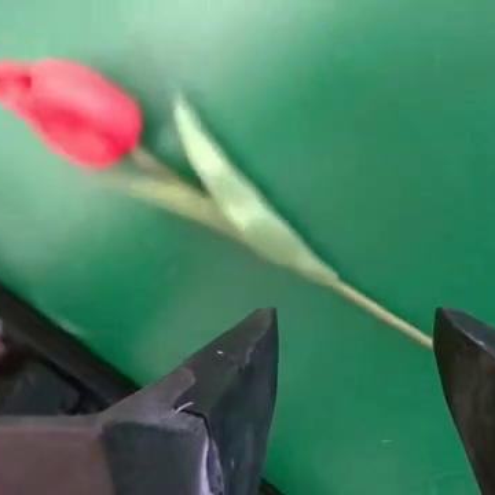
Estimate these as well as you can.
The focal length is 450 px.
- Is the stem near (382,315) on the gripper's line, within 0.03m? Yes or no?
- No
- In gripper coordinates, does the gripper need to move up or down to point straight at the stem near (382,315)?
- Down
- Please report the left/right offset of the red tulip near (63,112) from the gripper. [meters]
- 0.098m left
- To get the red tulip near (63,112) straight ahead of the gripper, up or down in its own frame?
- Up
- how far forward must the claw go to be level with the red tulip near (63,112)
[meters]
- 0.065m
